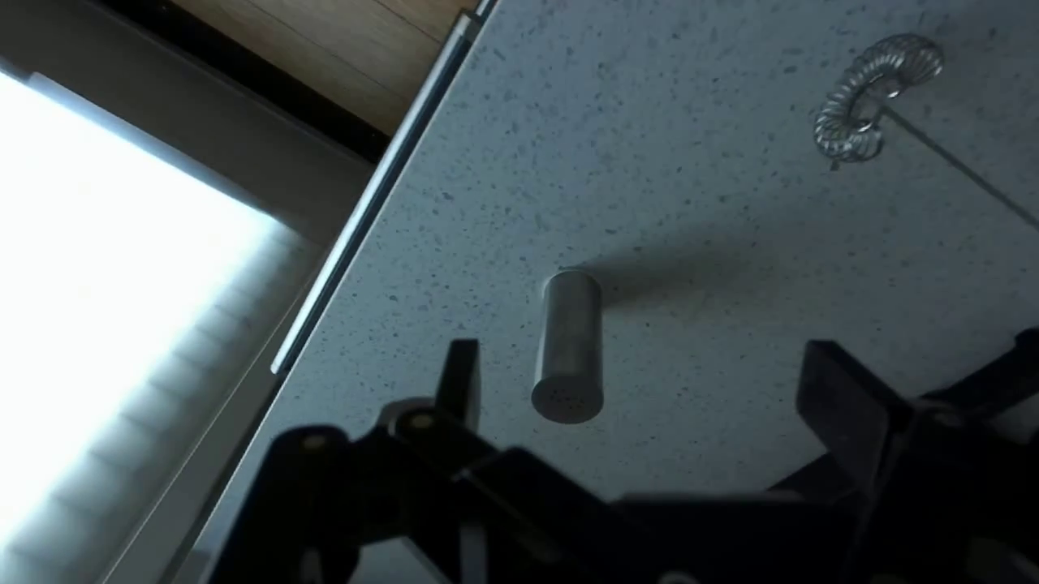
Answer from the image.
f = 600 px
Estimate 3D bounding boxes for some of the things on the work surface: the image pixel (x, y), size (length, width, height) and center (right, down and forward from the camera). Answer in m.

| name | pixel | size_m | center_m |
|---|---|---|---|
| metal spring whisk | [847, 129] | [0.048, 0.019, 0.038] | [0.135, -0.078, 0.232] |
| silver metal cylinder | [567, 388] | [0.030, 0.028, 0.081] | [0.025, 0.021, 0.291] |

